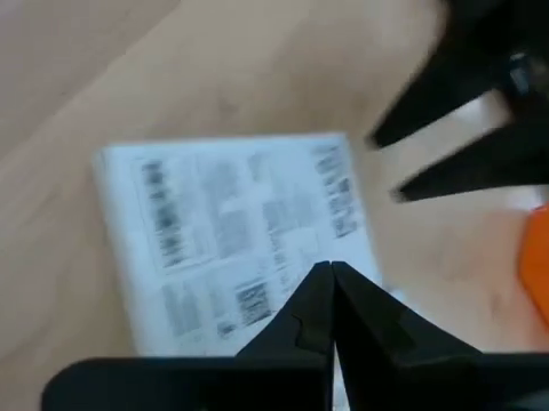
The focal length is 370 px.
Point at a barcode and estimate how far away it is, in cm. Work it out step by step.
Location: (253, 303)
Edge pixels: (250, 287), (259, 320)
Size in pixels = √((259 - 250)² + (320 - 287)²) = 34 px
Actual size ≈ 1.3 cm
Distance = focal length × actual size / size in pixels = 370 × 1.3 / 34 = 14.1 cm
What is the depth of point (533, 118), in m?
0.140
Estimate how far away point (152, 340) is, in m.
0.118
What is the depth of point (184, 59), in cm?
15.2
